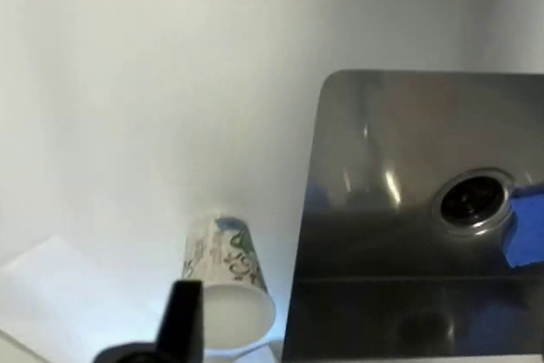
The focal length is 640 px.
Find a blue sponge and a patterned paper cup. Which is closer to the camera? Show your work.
Blue sponge: pixel (535, 226), depth ≈ 89.2 cm
Patterned paper cup: pixel (224, 256), depth ≈ 55.3 cm
Depths: 55.3 < 89.2
Answer: patterned paper cup
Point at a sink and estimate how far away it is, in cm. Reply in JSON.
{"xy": [378, 140], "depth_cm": 79.3}
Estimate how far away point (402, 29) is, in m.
0.510
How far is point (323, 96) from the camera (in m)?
0.549
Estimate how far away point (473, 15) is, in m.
0.509
